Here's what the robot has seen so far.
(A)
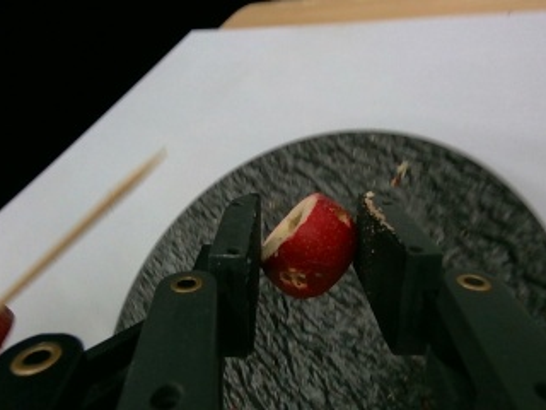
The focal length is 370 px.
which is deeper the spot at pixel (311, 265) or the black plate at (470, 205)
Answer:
The black plate at (470, 205)
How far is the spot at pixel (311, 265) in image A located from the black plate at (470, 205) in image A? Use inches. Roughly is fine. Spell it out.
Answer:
Four inches
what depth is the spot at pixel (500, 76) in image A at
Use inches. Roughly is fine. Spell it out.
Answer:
Nine inches
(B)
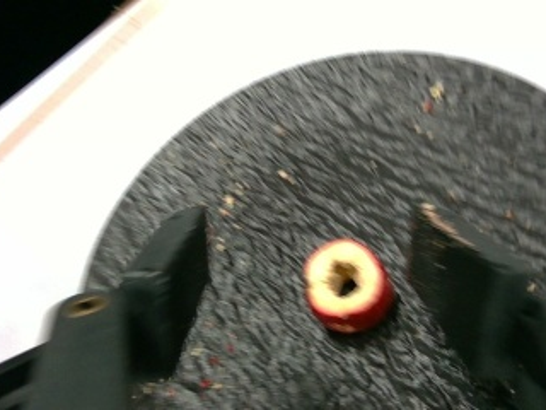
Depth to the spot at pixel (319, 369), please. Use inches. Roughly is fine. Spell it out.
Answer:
Five inches
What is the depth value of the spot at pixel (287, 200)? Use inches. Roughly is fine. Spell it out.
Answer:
Seven inches
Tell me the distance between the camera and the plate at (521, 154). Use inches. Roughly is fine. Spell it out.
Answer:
Five inches
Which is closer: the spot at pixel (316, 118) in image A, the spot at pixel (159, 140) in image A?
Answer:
The spot at pixel (316, 118) in image A
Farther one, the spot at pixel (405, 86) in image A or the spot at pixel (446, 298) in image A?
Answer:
The spot at pixel (405, 86) in image A
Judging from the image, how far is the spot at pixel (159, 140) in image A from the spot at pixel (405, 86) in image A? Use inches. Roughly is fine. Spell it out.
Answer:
Nine inches
